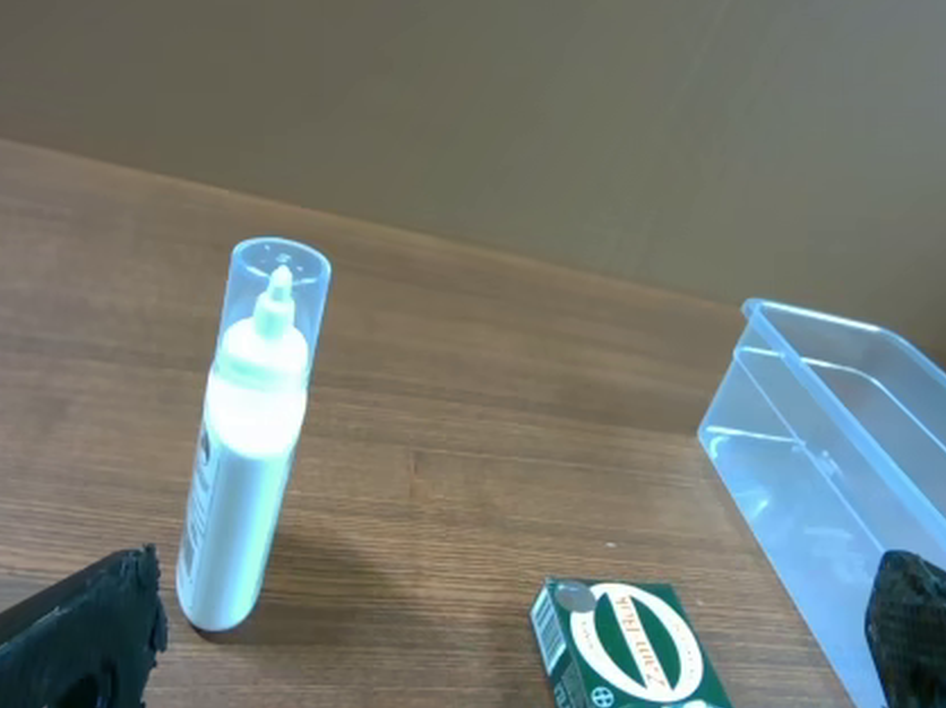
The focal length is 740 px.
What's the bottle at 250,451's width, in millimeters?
29 millimeters.
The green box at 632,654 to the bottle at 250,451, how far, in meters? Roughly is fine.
0.16 meters.
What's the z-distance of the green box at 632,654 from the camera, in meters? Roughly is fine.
0.28 meters.
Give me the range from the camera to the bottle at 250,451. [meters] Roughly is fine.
0.22 meters.
